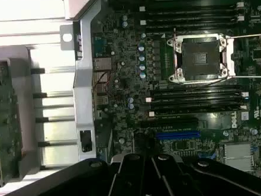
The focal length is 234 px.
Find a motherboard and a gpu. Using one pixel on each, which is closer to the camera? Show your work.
Motherboard: pixel (194, 72), depth: about 36.1 cm
Gpu: pixel (4, 119), depth: about 31.0 cm
Compare the depths: 31.0 < 36.1
Closer: gpu
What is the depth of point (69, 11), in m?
0.210
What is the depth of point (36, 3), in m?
0.370
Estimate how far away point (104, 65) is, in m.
0.329
